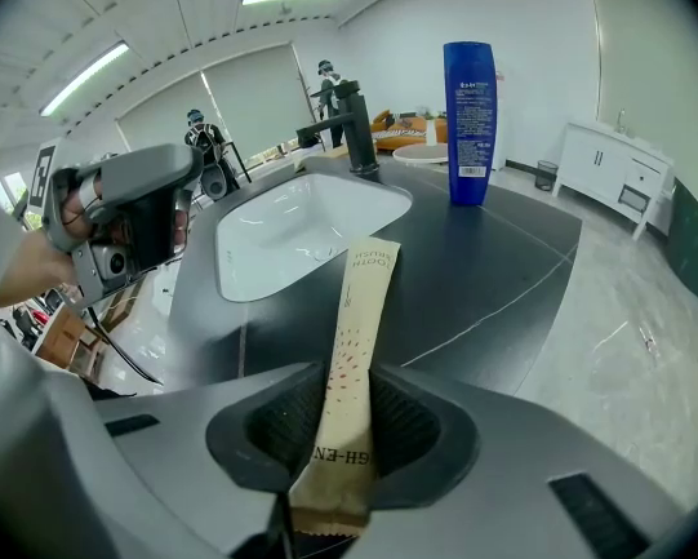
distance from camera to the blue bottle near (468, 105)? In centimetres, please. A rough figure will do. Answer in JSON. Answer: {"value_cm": 14}
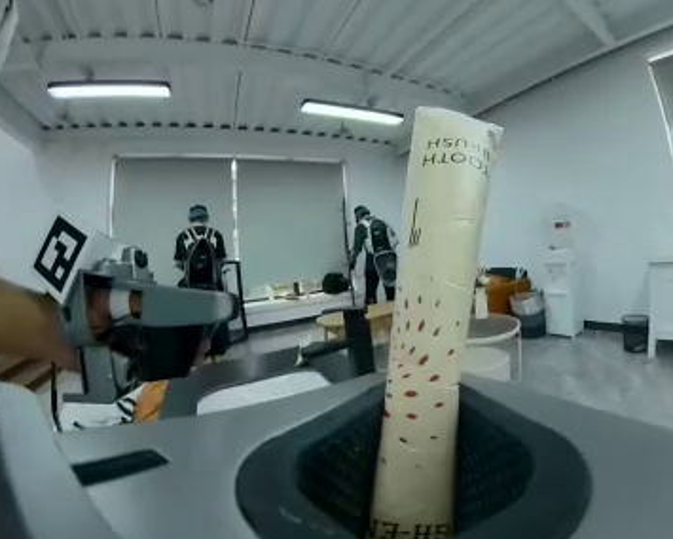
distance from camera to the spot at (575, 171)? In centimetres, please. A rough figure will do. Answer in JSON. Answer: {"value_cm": 208}
